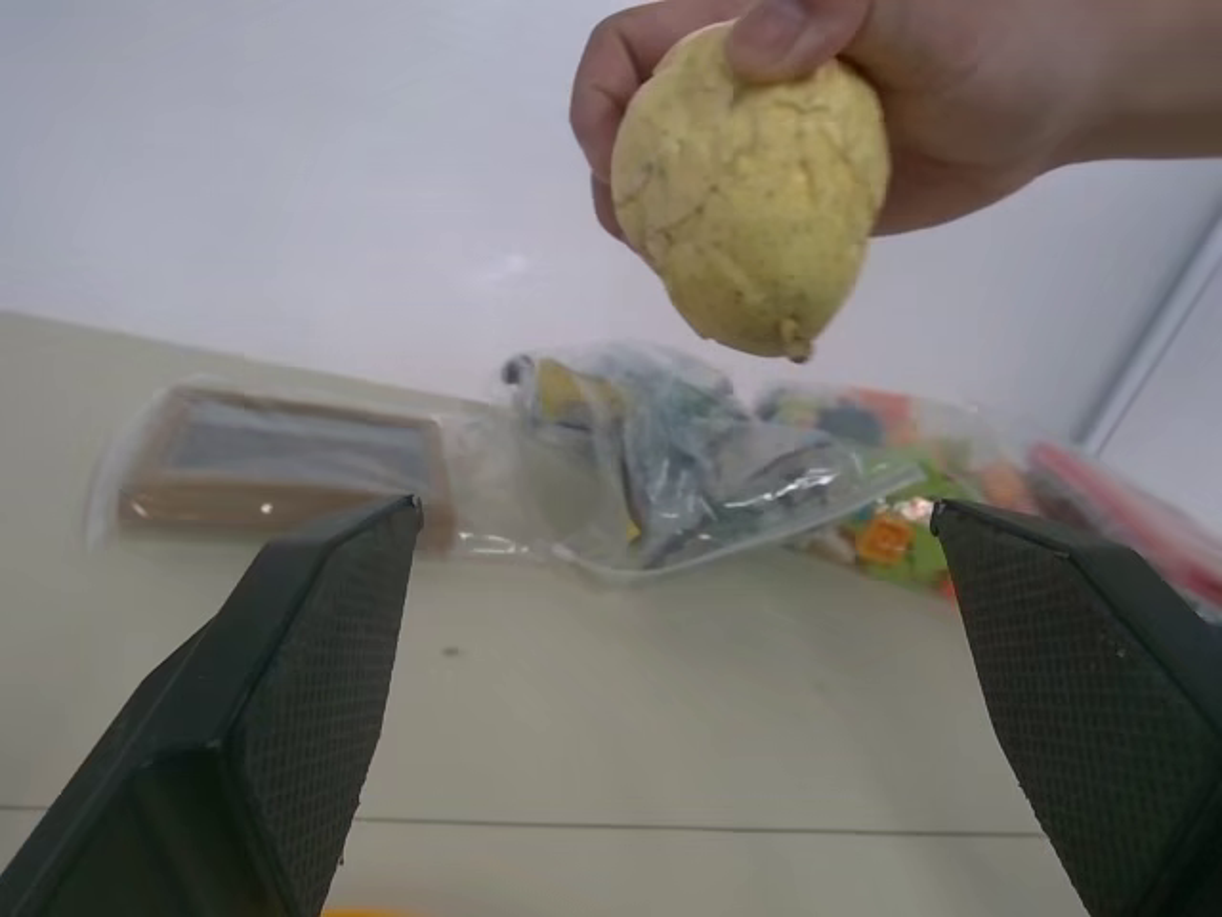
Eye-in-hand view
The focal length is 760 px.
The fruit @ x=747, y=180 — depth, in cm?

15.4 cm

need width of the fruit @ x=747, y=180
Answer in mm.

61 mm

